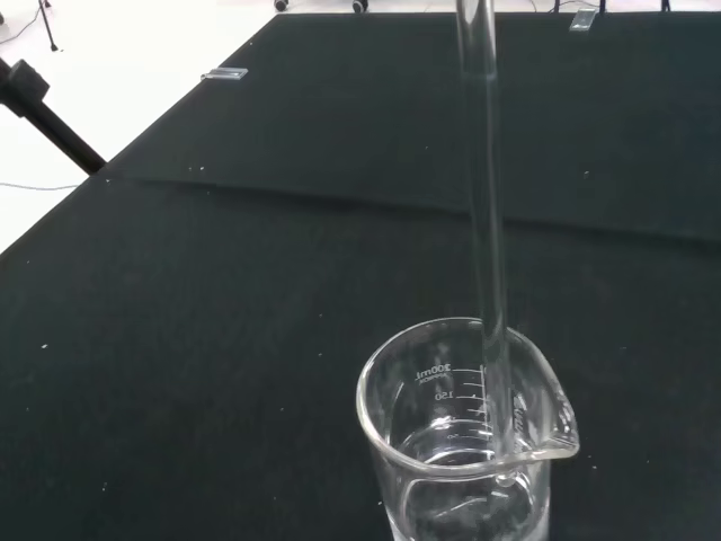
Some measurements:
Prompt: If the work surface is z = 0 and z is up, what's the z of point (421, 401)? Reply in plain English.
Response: It's 0.06 m up.

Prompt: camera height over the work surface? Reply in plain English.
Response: The camera is at 0.29 m.

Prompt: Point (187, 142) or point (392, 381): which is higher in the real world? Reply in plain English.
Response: It's point (392, 381).

